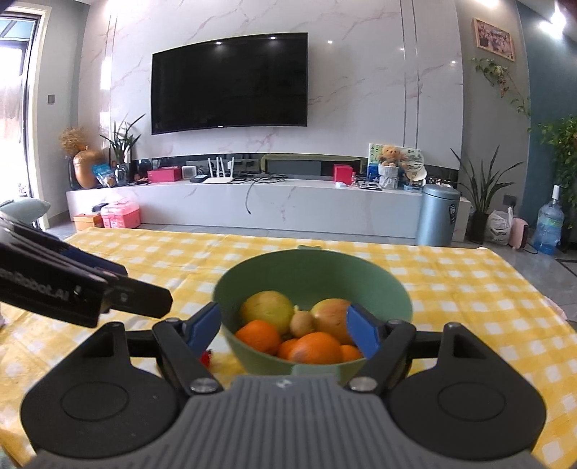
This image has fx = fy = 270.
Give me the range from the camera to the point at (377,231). Around 5.6ft.
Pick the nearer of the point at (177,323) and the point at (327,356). The point at (177,323), I think.
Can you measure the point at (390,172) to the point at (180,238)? Just about 5.0ft.
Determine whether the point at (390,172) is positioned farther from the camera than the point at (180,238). yes
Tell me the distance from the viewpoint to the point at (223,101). I'd say 5.5ft.
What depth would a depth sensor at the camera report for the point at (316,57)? That's 5.1ft.
